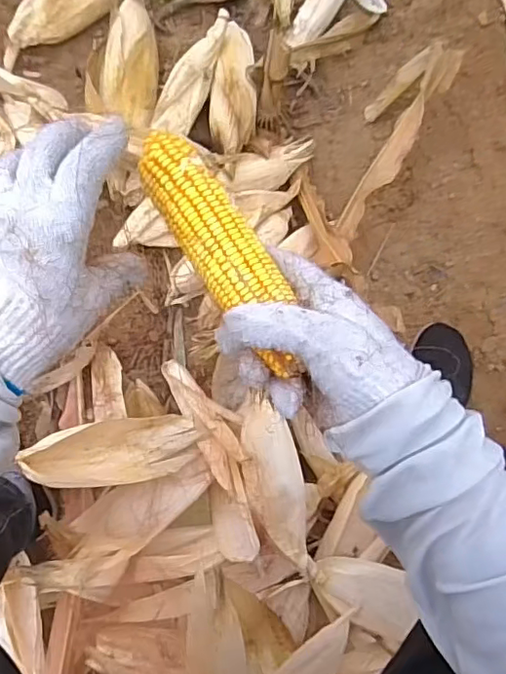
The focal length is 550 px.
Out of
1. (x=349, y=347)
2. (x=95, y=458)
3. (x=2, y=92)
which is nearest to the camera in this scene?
(x=349, y=347)

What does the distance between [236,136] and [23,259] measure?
595 millimetres

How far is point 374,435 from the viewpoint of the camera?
1.112 ft

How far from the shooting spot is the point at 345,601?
63.7cm

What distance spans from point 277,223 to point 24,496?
0.530 meters

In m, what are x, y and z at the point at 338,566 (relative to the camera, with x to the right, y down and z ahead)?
(0.105, 0.286, 0.670)

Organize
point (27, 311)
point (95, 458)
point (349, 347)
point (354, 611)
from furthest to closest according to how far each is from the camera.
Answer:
1. point (95, 458)
2. point (354, 611)
3. point (349, 347)
4. point (27, 311)

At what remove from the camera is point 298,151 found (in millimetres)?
895

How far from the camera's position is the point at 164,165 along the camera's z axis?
1.281 feet

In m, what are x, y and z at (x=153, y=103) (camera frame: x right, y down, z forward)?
(-0.154, -0.351, 0.857)

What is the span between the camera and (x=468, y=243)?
0.893m

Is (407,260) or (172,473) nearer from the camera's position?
(172,473)

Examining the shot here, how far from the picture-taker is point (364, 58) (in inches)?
38.86

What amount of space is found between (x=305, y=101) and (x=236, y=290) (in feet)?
2.286

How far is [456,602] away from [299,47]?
826mm

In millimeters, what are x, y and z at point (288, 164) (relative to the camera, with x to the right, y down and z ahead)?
(50, -263, 886)

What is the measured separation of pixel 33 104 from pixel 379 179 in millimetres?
518

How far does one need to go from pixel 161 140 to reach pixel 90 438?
46.7 cm

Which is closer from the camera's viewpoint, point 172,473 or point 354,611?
point 354,611

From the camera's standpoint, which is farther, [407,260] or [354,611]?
[407,260]

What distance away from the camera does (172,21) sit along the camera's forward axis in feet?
3.042

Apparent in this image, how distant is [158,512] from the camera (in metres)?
0.699

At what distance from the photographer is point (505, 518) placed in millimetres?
323
